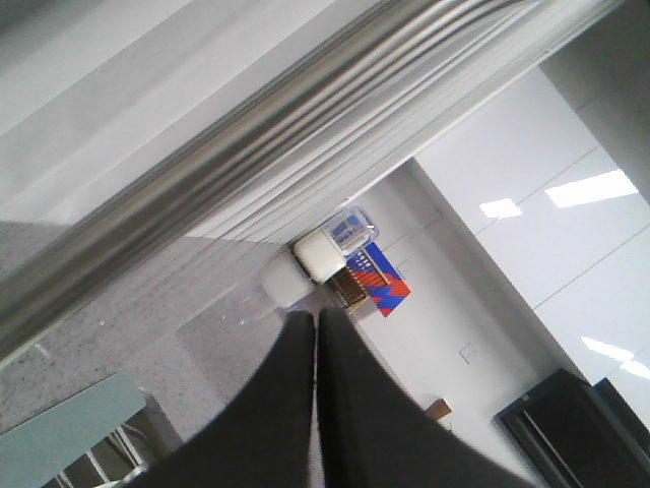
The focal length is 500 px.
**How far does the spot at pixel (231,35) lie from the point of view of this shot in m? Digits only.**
0.38

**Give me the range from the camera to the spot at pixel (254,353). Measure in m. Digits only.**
0.80

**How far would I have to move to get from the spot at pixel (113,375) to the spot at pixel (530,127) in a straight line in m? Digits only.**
2.24

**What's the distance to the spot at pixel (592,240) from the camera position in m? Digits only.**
2.25

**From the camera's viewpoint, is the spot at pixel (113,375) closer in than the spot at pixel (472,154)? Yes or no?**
Yes

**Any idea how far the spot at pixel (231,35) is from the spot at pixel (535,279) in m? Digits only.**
2.20

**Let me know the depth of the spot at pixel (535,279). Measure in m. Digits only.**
2.27

